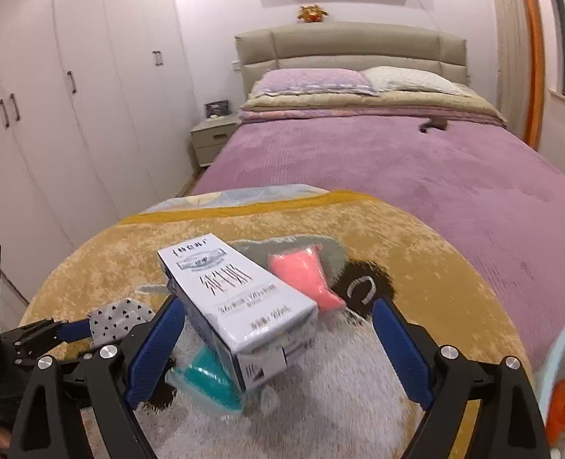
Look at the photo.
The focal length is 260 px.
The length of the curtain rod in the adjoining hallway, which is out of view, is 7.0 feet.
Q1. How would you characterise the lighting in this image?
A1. Bright and even.

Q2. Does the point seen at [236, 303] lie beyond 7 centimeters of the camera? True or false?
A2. true

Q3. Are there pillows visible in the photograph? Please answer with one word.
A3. Yes

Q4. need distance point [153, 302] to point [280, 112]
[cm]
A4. 129.4 centimeters

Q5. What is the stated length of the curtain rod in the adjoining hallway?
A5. 7.0 feet

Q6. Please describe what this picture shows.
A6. The picture shows a bedroom in which a robotic gripper is positioned over a patterned table holding several small items, with a bed and wardrobes in the background.

